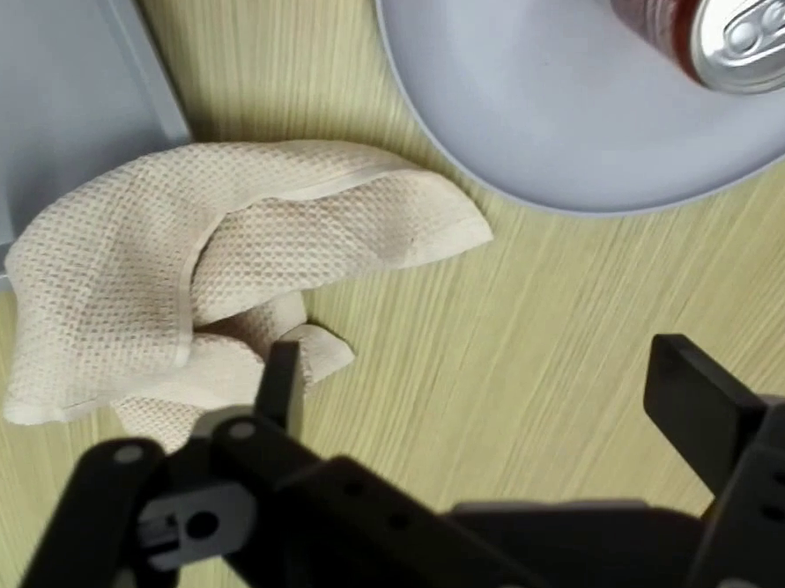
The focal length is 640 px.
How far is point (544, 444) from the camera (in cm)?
50.3
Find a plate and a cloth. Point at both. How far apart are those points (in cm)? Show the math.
Plate: at (561, 112), depth ≈ 33.0 cm
Cloth: at (166, 264), depth ≈ 34.7 cm
Offset in the image plane ≈ 22.2 cm
Depth offset = 34.7 - 33.0 = 1.7 cm
Straight-line distance = √(offset in the image plane² + depth offset²) = √(22.2² + 1.7²) = 22.3 cm
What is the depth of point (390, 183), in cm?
33.8
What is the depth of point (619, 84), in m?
0.323
